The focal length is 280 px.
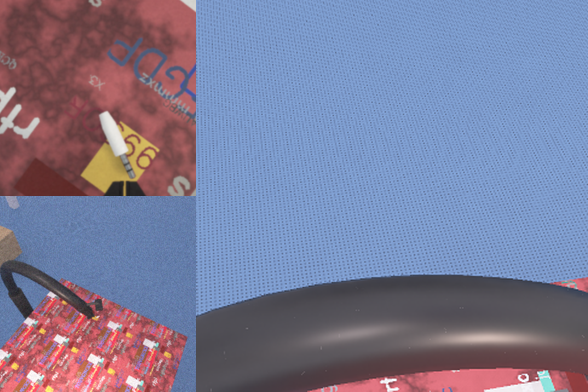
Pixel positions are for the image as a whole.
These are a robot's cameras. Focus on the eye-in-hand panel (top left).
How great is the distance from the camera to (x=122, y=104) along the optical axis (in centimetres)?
14.7

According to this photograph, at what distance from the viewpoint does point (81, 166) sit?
0.146 metres

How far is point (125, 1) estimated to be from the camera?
0.497ft

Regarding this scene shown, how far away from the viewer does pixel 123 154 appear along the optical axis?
5.48 inches

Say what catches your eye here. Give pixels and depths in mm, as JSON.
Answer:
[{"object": "plug", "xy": [116, 141], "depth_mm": 138}]

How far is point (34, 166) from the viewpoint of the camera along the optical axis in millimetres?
149

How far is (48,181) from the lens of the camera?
147mm
